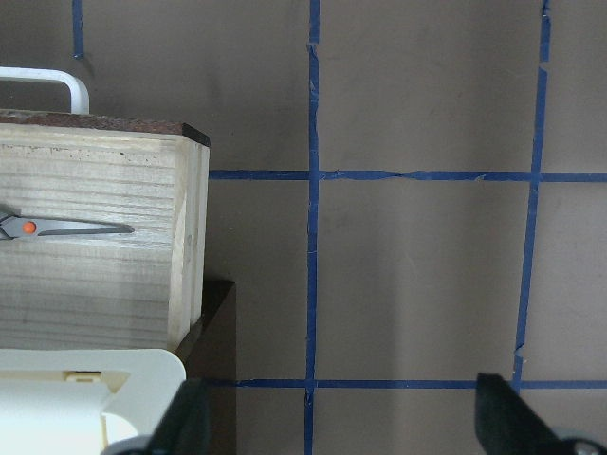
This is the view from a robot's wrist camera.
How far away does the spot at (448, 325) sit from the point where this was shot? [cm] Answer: 49.9cm
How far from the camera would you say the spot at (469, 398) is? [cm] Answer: 51.3cm
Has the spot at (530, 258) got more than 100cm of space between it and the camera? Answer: no
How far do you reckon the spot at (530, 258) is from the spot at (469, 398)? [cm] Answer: 17.7cm
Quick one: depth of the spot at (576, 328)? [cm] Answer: 50.0cm
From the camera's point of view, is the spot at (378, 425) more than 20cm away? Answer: yes
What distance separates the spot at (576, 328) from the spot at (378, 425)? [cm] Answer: 25.2cm
